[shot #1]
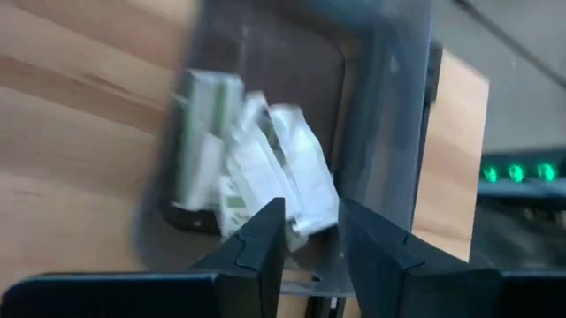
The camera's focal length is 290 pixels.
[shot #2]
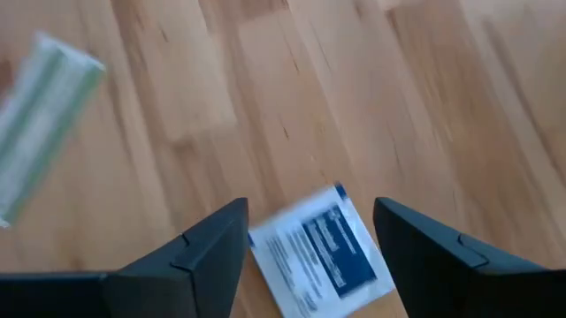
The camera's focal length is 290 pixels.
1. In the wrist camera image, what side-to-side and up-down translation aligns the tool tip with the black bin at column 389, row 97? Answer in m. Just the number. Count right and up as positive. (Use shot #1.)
[0.067, 0.023]
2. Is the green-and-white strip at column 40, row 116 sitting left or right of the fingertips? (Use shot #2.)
left
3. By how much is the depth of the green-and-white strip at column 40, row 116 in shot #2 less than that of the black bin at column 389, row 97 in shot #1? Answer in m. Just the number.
0.078
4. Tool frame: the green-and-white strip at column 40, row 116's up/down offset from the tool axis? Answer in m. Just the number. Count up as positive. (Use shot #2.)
0.026
